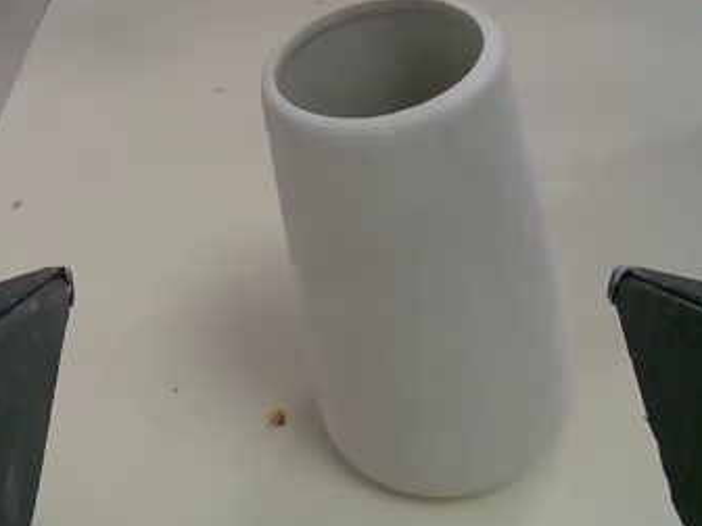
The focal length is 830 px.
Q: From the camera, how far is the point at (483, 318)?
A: About 21.3 cm
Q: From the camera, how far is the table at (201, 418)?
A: About 29.8 cm
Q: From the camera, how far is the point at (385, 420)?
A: About 23.3 cm
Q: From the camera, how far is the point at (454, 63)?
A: About 20.2 cm
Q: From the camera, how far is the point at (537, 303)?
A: About 23.1 cm
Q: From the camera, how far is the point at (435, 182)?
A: About 18.1 cm
